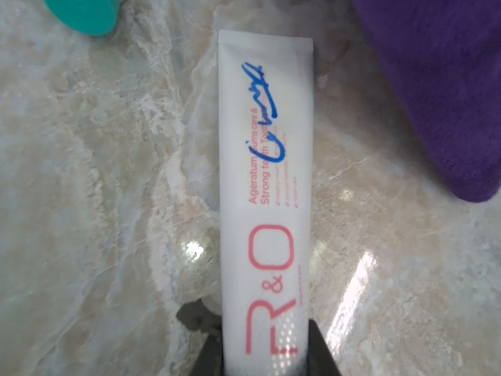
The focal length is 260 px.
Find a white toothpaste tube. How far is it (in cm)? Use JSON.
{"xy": [266, 66], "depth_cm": 9.2}
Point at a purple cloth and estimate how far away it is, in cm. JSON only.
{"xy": [454, 9], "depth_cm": 6.6}
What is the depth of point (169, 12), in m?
0.121
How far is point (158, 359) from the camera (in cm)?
9.3
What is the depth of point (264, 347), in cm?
7.4
